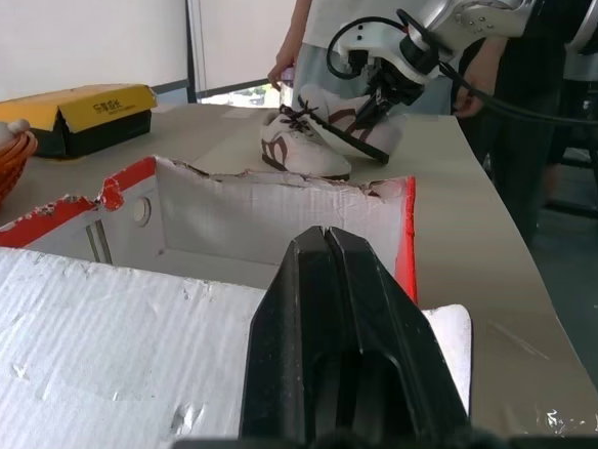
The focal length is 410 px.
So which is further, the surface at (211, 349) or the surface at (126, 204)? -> surface at (126, 204)
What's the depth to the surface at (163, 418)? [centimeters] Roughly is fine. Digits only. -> 10
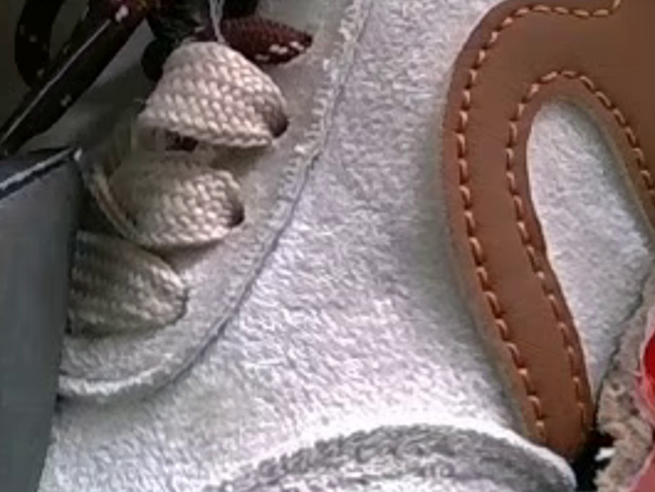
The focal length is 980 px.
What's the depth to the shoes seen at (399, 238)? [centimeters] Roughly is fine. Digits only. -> 10
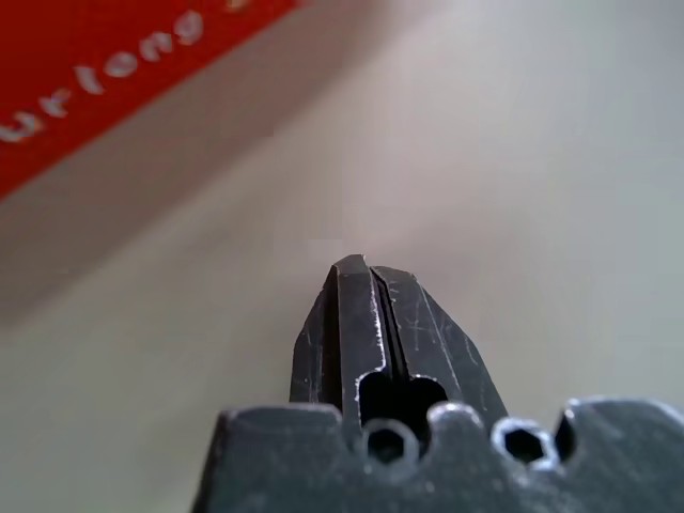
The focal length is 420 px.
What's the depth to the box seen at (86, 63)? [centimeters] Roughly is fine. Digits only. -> 10
